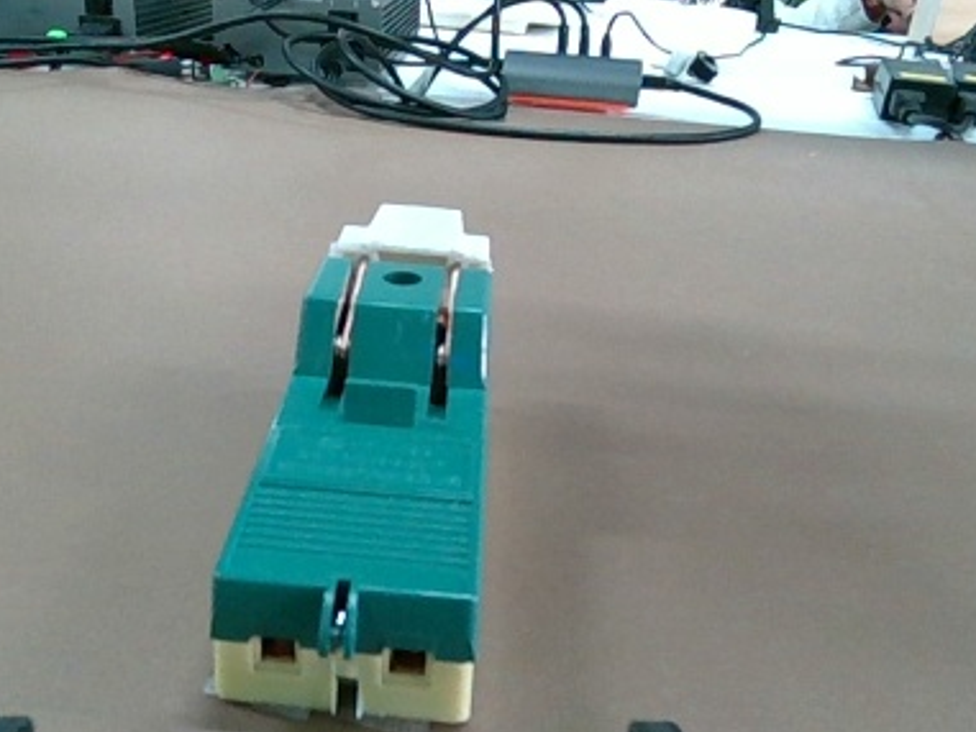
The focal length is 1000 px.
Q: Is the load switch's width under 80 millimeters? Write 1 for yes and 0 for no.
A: 1
